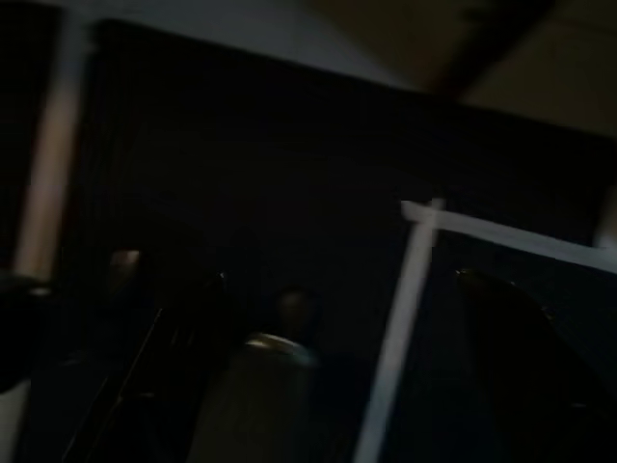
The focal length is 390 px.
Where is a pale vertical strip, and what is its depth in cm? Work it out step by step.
Pixel: (416, 262)
Edges: (387, 329), (411, 335)
Apparent size = sqrt((411 - 387)^2 + (335 - 329)^2) = 25 px
Physical size: about 4.0 cm
Depth = focal length * physical size / apparent size = 390 * 4.0 / 25 = 62.4 cm
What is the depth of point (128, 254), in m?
0.671
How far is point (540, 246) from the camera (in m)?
0.645
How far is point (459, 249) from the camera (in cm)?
64.5
